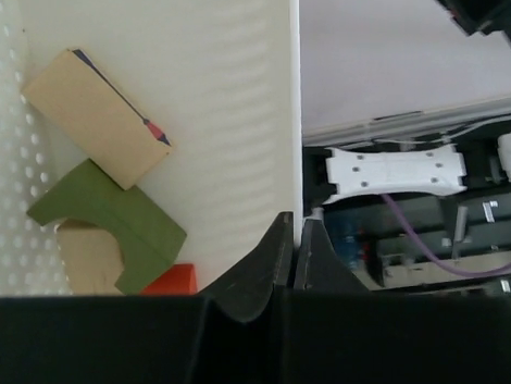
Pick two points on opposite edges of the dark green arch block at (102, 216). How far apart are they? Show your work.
Real size ≈ 6.5 cm
Edges: (59, 181), (166, 269)
Size in the image = sqrt((166 - 59)^2 + (269 - 181)^2) = 139 px
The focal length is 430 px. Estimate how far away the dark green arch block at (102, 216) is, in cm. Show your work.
Distance from the camera = focal length * real size / size in the image = 430 * 6.5 / 139 = 20.1 cm
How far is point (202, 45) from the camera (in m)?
0.188
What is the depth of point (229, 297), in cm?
7.8
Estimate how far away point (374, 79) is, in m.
0.800
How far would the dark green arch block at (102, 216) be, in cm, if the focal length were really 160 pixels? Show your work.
Distance from the camera = focal length * real size / size in the image = 160 * 6.5 / 139 = 7.5 cm
